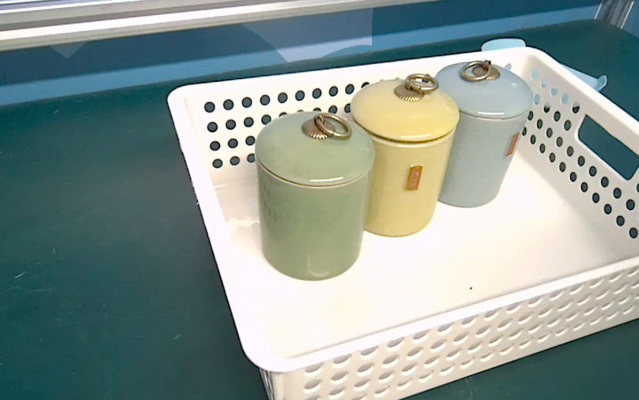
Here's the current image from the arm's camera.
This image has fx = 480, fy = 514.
**Question:** What depth does the camera see the spot at (566, 286) at (centimetres)? Digits only.
**Answer:** 26.0

**Question:** Identify whichever of the spot at (330, 314) and the spot at (549, 85) lies farther from the camera.
**Answer:** spot at (549, 85)

**Question:** Measure the straight-line distance from the spot at (394, 283) to the spot at (566, 286). (in centimetres) Digits only.
**Answer:** 11.9

**Question:** What's the depth of the spot at (394, 283) in this frame (centimetres)? Digits only.
**Answer:** 34.3

**Question:** How much distance lies between the spot at (330, 314) and the spot at (528, 179), point to point (centimetres)? Digits only.
**Answer:** 24.1

**Question:** Can you measure the spot at (549, 85) to the spot at (406, 123) (centimetres)? Digits only.
**Answer:** 18.9

**Question:** Tell me the distance from the viewpoint to the spot at (406, 123). (in centimetres) Digits only.
**Answer:** 33.5

